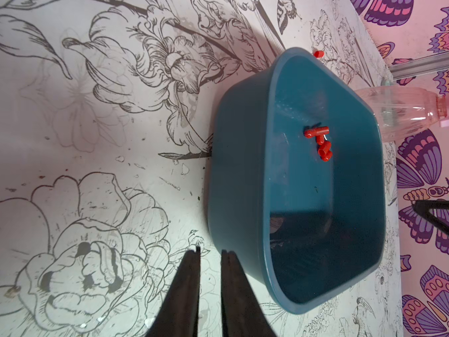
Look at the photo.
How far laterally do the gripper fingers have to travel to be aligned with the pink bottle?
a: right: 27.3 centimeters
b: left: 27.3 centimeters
a
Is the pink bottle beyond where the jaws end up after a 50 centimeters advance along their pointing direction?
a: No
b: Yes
a
